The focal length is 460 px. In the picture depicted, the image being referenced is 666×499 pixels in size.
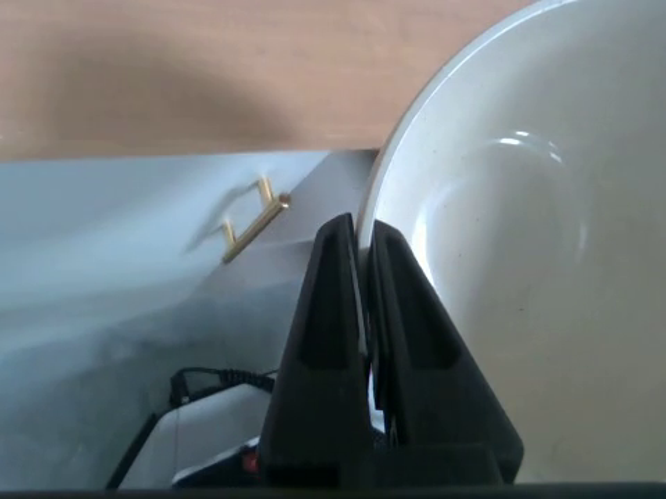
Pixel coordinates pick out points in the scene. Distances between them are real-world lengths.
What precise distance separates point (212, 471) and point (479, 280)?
25.57 inches

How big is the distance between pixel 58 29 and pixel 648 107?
0.22 m

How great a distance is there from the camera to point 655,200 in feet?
0.50

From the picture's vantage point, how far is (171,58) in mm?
205

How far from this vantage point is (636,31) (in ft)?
0.40

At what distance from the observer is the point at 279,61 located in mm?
240

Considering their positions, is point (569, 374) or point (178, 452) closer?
point (569, 374)

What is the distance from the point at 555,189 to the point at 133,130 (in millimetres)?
165

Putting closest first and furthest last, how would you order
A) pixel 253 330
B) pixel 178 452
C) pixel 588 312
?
pixel 588 312, pixel 178 452, pixel 253 330

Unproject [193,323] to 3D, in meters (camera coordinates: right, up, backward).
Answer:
(-0.291, -0.155, -0.938)

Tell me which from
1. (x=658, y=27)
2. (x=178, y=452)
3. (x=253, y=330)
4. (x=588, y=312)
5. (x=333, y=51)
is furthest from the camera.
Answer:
(x=253, y=330)

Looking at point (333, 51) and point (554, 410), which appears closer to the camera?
point (554, 410)

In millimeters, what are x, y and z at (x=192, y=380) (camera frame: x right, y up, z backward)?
(-283, -263, -900)

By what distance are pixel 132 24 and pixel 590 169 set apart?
0.20 meters

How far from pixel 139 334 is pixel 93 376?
0.352 ft

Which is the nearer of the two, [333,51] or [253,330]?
[333,51]

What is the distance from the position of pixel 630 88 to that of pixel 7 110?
20.7 centimetres

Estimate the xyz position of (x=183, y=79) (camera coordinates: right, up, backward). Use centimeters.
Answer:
(-6.8, 7.7, -20.5)

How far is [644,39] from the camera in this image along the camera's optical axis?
12.3 cm

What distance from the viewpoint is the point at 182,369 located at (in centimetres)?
85.9

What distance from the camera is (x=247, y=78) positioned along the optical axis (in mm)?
225

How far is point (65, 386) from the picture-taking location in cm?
78.6

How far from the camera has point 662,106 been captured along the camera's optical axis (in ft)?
0.45
